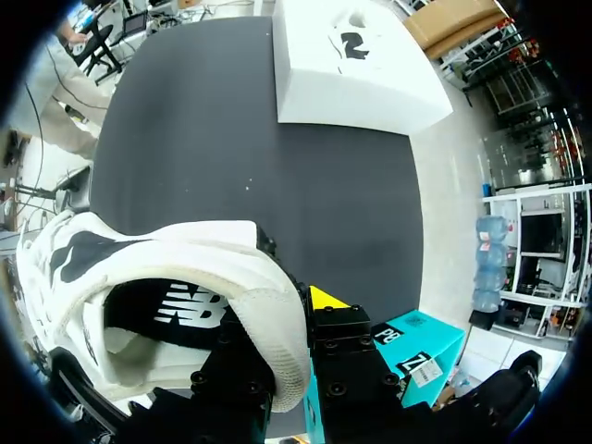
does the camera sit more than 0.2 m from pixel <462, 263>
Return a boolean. True
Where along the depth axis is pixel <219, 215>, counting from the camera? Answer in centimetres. 28.7 cm or so.
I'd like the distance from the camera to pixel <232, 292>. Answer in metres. 0.066 m.
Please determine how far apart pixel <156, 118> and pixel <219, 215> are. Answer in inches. 9.3 in
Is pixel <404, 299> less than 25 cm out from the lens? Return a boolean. False
